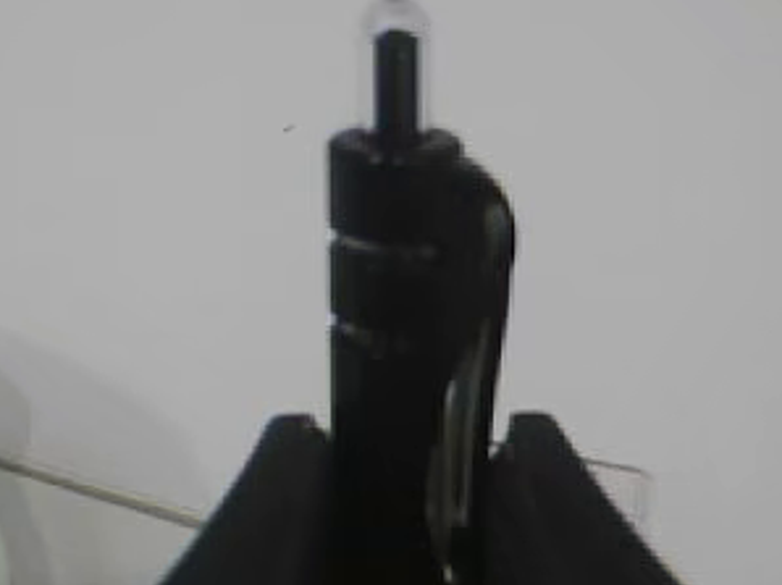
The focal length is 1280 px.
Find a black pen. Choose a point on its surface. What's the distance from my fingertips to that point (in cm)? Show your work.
Where the fingertips would meet: at (402, 453), depth ≈ 12.1 cm
Black pen: at (405, 316), depth ≈ 10.5 cm
Forward = object depth − fingertip depth = 10.5 − 12.1 = -1.6 cm
Right of the fingertips ≈ 0.0 cm
Down from the fingertips ≈ -1.5 cm
Total distance = √(forward² + right² + down²) = √((-1.6)² + 0.0² + (-1.5)²) = 2.2 cm
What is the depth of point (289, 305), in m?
0.385
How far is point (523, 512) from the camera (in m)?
0.097
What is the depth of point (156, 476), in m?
0.333
